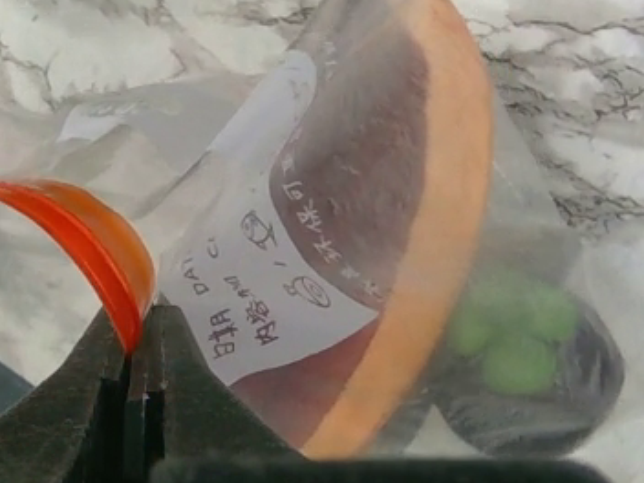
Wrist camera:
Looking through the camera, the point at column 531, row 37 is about 43.2cm away.
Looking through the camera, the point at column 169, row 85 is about 49.2cm away.
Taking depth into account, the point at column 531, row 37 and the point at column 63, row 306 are 34.1cm apart.
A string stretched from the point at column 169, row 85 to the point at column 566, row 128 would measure 23.1cm.
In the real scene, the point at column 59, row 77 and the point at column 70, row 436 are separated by 48.9cm, point to point.
